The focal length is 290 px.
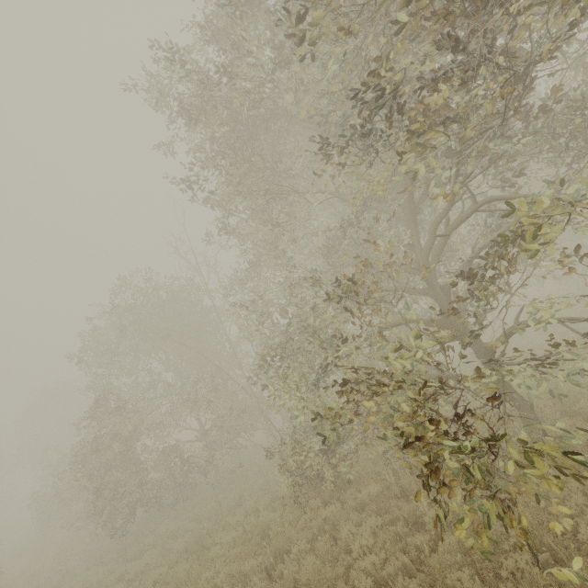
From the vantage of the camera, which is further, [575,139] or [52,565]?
[52,565]

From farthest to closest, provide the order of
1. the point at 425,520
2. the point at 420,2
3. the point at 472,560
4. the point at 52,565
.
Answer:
the point at 52,565, the point at 425,520, the point at 472,560, the point at 420,2

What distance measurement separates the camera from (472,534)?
19.4 feet

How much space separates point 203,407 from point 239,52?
15.4 m

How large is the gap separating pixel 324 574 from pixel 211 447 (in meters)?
10.7

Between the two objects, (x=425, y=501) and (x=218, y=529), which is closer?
(x=425, y=501)

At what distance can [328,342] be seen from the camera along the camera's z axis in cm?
635

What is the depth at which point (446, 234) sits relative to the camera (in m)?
6.63

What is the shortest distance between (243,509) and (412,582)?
307 inches

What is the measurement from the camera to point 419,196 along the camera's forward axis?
353 inches

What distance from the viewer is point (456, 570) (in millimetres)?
5117

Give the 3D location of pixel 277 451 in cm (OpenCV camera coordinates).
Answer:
(-56, 549, 1024)

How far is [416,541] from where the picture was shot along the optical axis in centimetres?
623

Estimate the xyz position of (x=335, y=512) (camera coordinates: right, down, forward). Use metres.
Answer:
(1.19, 6.19, 8.34)

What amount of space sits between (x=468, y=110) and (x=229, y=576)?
1154 cm

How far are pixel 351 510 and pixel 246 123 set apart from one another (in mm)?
11438

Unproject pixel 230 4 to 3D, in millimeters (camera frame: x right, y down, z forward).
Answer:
(-1220, -5538, 5617)

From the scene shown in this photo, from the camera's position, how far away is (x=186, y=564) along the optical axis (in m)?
9.55

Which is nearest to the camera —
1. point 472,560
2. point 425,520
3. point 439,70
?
point 439,70

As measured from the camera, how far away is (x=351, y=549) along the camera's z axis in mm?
6652

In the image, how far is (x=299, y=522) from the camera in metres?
8.55

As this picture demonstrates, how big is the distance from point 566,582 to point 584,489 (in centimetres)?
203

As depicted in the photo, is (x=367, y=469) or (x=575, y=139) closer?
(x=575, y=139)
